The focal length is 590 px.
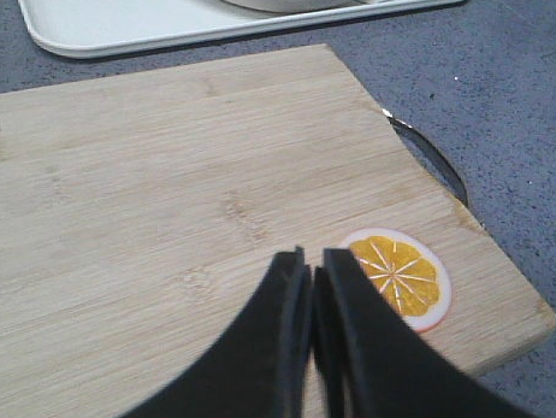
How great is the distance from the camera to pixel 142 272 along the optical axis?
0.275m

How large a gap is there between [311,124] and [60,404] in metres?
0.197

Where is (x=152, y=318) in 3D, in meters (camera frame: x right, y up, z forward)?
(-0.053, -0.046, 0.261)

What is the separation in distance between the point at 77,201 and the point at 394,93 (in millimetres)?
225

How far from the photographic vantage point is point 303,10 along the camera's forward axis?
444 mm

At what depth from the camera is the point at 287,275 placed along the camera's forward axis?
111mm

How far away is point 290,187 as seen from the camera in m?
0.318

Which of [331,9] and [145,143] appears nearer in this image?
[145,143]

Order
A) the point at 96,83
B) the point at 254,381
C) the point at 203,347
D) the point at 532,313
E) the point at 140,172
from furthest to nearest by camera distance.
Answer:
the point at 96,83
the point at 140,172
the point at 532,313
the point at 203,347
the point at 254,381

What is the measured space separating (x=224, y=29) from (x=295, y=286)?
34.0cm

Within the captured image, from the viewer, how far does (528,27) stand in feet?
1.609

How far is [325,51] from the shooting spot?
405 mm

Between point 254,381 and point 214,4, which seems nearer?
point 254,381

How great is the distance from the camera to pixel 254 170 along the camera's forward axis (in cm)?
32.4

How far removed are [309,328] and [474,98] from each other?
34.4cm

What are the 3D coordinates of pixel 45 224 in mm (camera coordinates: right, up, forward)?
(-108, -7, 286)

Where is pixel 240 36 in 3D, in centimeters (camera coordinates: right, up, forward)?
(-2.9, 12.8, 43.3)

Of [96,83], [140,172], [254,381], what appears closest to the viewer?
[254,381]

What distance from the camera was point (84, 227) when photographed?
11.31 inches

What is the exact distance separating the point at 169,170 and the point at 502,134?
0.735 ft

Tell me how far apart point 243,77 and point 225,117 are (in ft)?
0.137

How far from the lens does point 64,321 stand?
0.256 m

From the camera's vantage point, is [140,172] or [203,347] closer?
[203,347]
